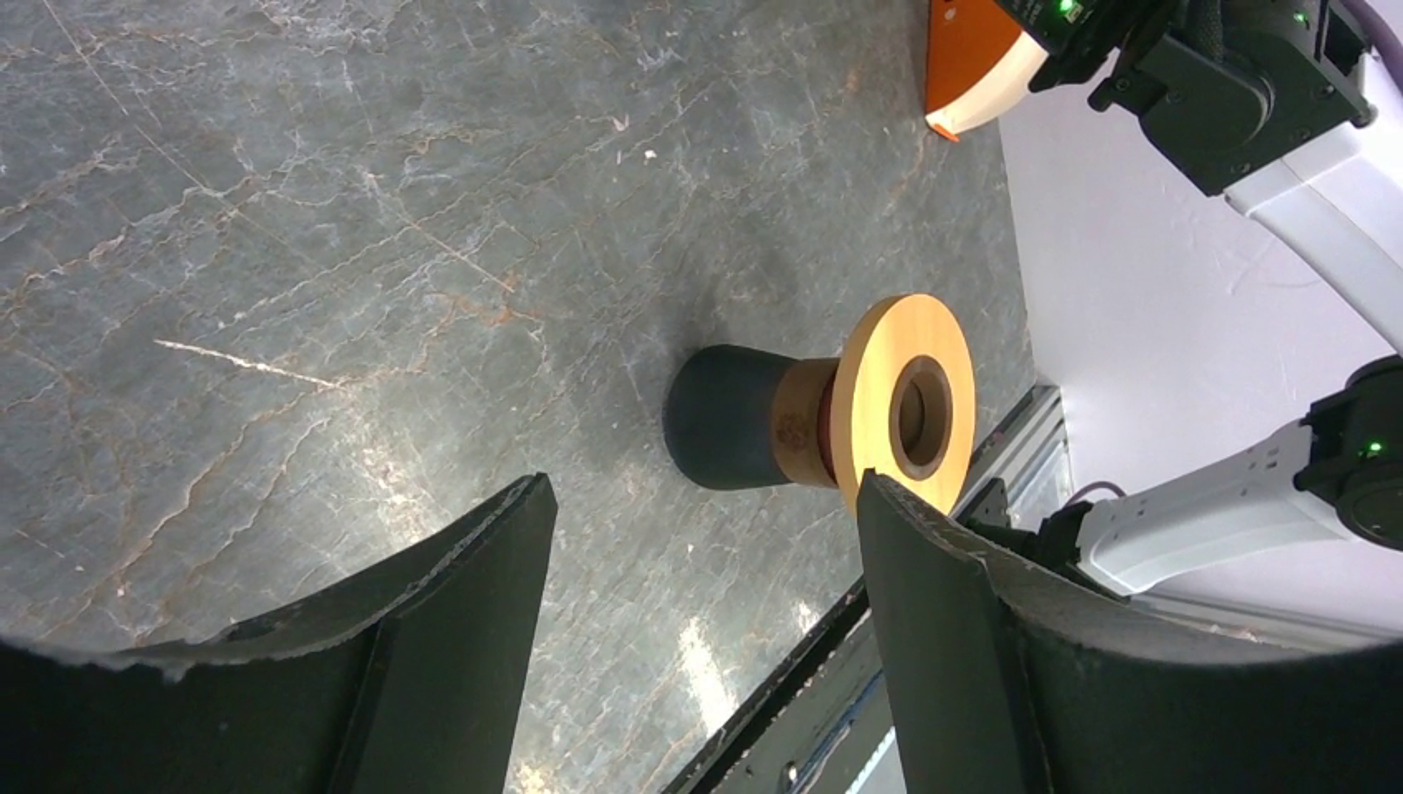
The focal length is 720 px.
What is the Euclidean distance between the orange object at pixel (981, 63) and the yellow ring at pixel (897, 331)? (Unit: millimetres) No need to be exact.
393 mm.

